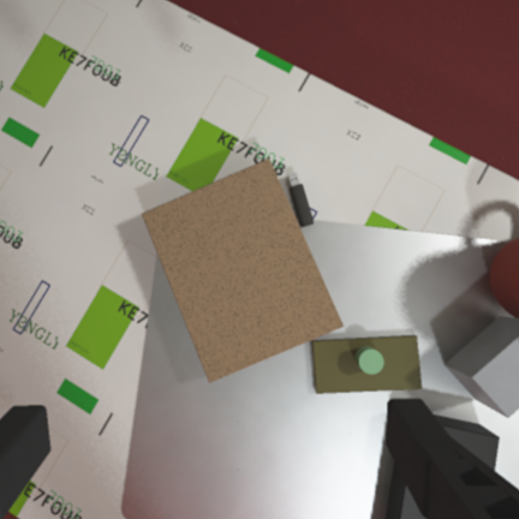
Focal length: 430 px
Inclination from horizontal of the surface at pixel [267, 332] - 0°
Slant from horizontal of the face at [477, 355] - 90°
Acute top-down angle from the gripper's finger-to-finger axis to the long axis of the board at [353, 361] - 2°
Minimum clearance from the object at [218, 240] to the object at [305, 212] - 0.4 cm
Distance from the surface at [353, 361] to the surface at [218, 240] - 16.4 cm
